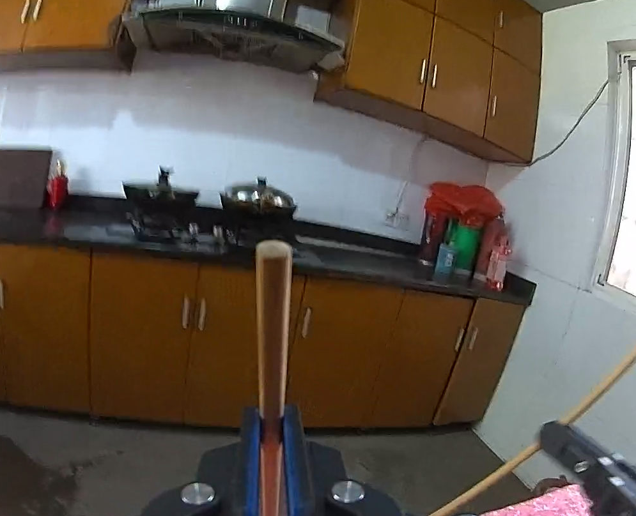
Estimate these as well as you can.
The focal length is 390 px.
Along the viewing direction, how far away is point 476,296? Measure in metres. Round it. 1.67 m
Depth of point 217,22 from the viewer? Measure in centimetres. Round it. 125 cm
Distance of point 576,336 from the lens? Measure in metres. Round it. 1.47 m
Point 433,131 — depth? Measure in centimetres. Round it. 194 cm
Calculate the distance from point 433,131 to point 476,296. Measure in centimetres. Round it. 88 cm
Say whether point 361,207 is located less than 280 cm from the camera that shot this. yes
